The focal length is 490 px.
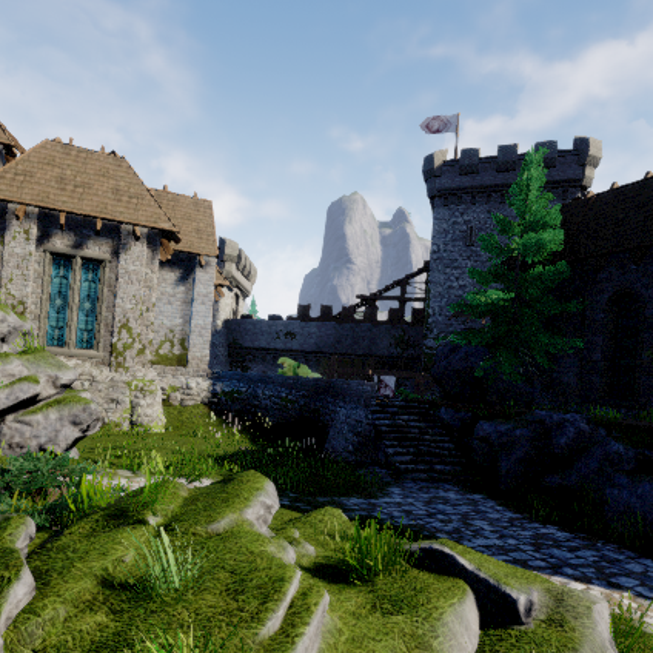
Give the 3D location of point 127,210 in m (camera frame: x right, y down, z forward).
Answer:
(-7.69, -4.40, 18.66)

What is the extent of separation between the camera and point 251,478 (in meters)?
6.86

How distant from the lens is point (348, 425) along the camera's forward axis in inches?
618

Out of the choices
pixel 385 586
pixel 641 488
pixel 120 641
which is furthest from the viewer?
pixel 641 488

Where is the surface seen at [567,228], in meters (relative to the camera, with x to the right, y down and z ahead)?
(9.87, -3.93, 22.03)

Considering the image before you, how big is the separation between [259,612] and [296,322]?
4005cm

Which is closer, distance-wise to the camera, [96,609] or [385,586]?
[96,609]

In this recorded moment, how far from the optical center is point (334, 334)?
4284 cm

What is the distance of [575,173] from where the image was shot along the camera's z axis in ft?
123

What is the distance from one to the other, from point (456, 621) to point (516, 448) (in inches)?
358

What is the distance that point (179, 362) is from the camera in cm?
2227

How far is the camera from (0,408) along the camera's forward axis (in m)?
10.2

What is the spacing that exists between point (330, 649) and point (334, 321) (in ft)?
131

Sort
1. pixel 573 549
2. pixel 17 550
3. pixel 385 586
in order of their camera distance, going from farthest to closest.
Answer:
pixel 573 549
pixel 385 586
pixel 17 550

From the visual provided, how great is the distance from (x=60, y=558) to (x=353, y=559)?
3.10 meters

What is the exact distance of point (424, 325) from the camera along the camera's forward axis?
131 feet

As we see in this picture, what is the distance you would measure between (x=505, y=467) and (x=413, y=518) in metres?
4.50

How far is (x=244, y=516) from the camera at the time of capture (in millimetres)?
5663

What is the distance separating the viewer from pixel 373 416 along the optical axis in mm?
15680

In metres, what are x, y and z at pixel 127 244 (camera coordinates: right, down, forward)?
(-7.67, -3.11, 18.51)

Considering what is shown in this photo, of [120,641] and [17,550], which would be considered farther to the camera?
[17,550]

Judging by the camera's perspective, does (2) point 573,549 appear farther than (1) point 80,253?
No

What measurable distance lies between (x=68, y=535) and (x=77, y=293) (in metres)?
14.7
